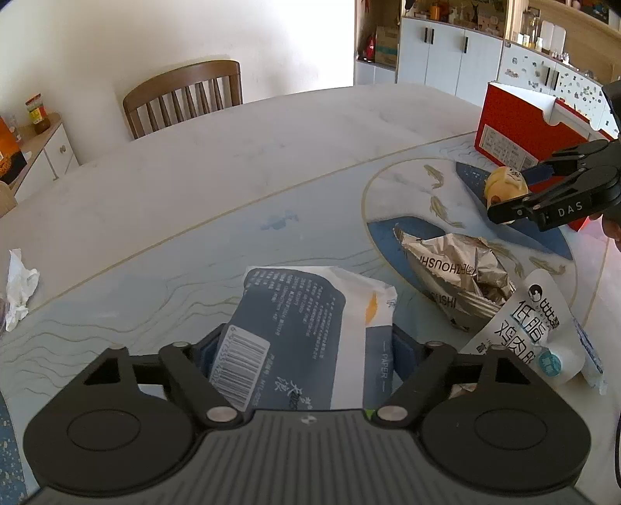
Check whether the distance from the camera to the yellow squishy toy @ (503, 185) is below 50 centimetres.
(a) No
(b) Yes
b

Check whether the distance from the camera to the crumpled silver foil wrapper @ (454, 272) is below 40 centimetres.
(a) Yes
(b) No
a

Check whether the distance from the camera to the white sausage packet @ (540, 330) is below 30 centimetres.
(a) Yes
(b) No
a

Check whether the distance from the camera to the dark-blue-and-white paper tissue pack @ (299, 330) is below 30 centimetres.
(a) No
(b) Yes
b

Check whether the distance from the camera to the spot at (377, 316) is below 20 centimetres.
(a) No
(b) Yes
b

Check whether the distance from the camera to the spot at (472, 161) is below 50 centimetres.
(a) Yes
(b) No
a

